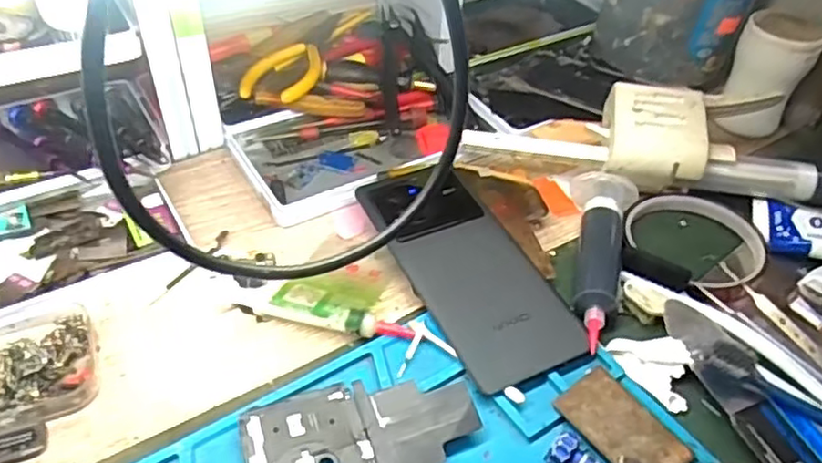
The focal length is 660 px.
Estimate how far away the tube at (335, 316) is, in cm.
35.5
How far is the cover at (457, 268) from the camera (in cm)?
38.5
